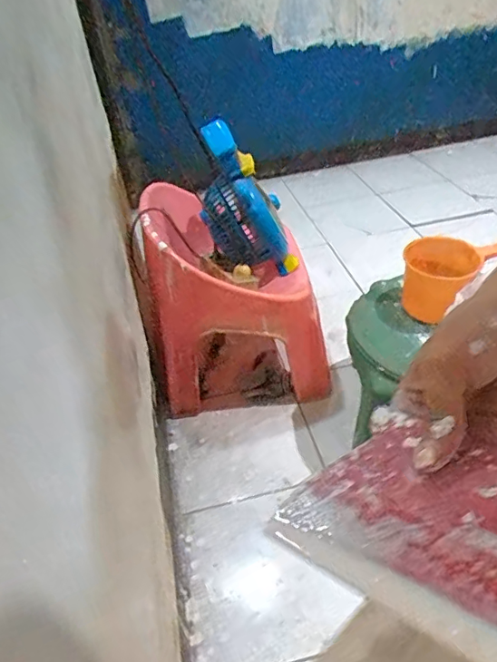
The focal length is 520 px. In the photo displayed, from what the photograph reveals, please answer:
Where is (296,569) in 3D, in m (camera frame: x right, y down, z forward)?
(0.080, 0.400, 0.877)

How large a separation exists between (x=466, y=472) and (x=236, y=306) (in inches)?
35.90

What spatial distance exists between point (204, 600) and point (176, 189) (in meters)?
0.823

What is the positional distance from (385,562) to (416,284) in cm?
81.5

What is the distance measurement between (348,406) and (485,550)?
945 millimetres

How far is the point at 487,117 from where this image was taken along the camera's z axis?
2.126 meters

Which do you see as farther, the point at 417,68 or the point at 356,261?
the point at 417,68

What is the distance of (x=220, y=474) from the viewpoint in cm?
105.0

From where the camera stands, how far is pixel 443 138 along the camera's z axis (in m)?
2.124

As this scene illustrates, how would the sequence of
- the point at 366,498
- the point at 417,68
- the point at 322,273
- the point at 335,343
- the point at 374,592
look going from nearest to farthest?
1. the point at 374,592
2. the point at 366,498
3. the point at 335,343
4. the point at 322,273
5. the point at 417,68

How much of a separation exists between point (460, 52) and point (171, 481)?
193.5 cm

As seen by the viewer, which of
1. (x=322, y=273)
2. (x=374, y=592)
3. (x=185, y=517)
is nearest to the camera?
(x=374, y=592)

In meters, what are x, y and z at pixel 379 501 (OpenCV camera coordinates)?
(0.068, 0.088, 0.270)

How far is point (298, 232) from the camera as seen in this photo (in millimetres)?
1777

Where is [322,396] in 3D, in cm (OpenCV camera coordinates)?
(17.0, 15.1, 120.2)

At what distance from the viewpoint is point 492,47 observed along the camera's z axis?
79.37 inches

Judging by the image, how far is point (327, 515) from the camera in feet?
0.880

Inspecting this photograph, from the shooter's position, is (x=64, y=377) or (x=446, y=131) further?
(x=446, y=131)

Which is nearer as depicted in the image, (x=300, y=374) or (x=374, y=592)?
(x=374, y=592)

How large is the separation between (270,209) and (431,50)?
1.370 meters

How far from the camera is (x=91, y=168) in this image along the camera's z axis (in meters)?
1.046

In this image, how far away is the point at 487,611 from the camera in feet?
0.714

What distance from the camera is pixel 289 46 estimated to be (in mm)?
1896
